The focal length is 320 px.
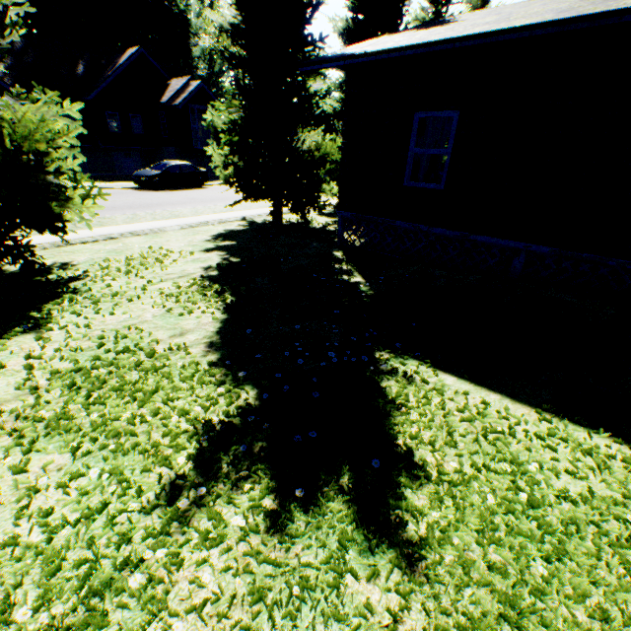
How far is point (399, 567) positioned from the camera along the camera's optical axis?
2256 millimetres

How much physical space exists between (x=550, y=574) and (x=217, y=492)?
2.57 m

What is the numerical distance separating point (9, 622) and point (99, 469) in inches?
40.0

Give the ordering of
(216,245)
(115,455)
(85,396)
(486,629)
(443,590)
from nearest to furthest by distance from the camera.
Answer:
(486,629)
(443,590)
(115,455)
(85,396)
(216,245)

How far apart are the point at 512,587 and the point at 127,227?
1259 cm

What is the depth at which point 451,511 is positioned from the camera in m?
2.62

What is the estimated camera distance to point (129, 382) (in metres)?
3.85

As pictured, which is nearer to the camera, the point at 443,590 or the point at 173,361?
the point at 443,590

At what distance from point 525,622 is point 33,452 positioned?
4.20 m

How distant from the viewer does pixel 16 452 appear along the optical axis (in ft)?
9.81

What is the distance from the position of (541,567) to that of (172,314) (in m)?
5.58

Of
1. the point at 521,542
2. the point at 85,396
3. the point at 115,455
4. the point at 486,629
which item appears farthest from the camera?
the point at 85,396

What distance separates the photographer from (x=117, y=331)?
4.88 m

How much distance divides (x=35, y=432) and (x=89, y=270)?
5255 mm

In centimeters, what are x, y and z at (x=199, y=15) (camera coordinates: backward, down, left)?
(-7706, -7333, 2830)

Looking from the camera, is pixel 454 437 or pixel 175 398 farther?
pixel 175 398

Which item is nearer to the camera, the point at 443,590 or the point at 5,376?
the point at 443,590

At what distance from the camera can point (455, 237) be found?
7770mm

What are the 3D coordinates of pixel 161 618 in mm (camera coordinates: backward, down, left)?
(-1954, 1878, 956)

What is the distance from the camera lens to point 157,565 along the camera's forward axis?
2174mm

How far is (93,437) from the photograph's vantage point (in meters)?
3.08

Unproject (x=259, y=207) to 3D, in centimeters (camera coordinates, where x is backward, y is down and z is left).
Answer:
(-1550, -530, 274)

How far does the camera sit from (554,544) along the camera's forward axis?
7.91 ft
